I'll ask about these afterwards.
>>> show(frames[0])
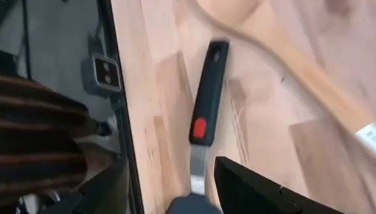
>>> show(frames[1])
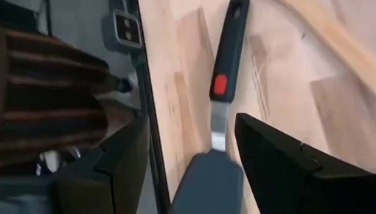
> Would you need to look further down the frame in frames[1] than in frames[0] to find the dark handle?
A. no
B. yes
A
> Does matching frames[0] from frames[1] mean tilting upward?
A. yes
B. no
A
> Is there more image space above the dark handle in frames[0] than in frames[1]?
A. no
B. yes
B
